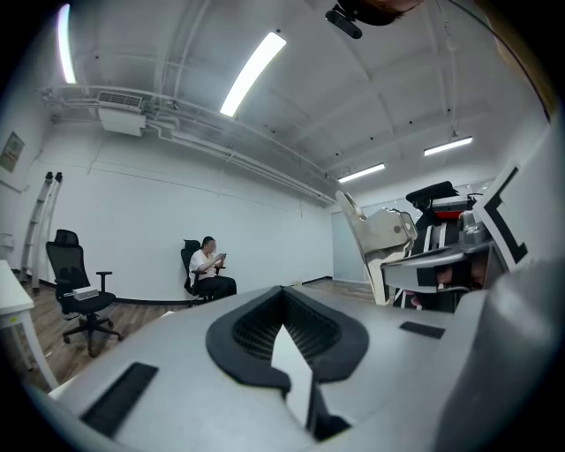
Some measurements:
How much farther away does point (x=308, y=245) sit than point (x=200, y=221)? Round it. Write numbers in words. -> One hundred seventy-three centimetres.
